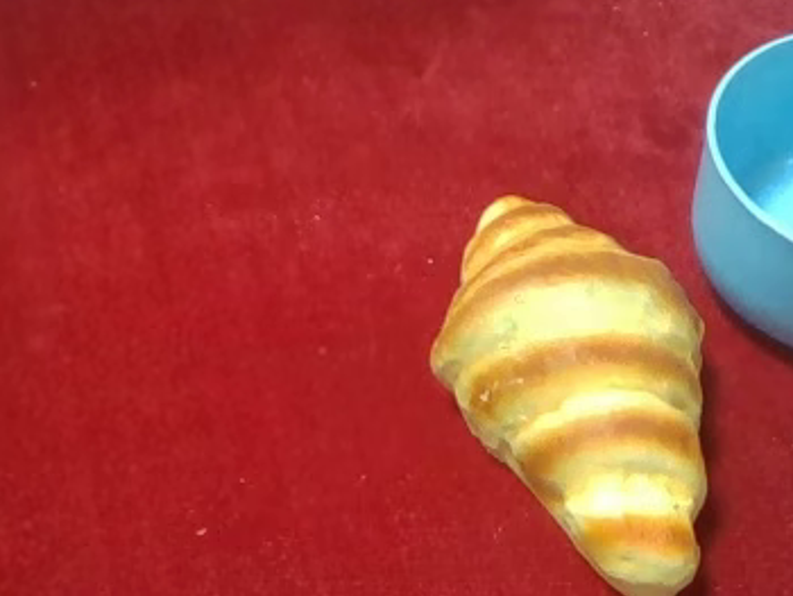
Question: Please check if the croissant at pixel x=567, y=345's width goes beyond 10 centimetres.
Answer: No.

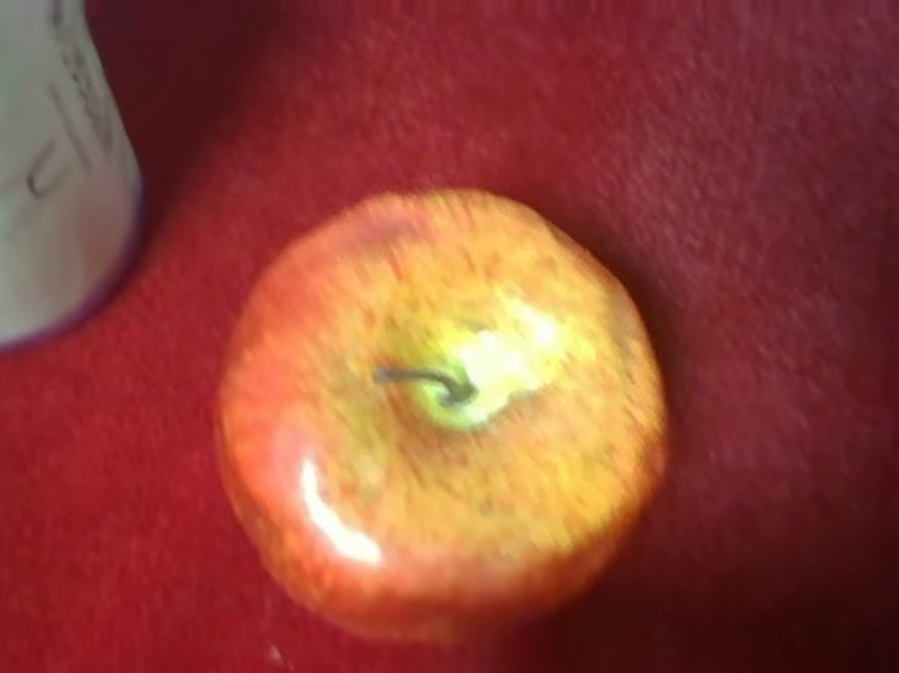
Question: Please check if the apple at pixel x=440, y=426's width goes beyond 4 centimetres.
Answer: Yes.

